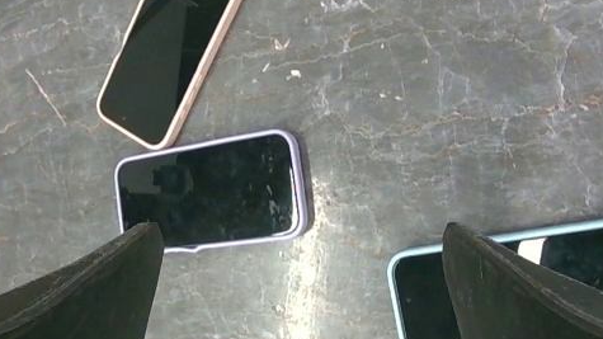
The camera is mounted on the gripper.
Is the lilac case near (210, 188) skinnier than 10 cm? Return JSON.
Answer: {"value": true}
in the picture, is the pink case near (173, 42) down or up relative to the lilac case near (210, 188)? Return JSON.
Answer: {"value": "up"}
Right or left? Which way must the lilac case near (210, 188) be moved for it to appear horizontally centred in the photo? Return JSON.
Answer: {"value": "right"}
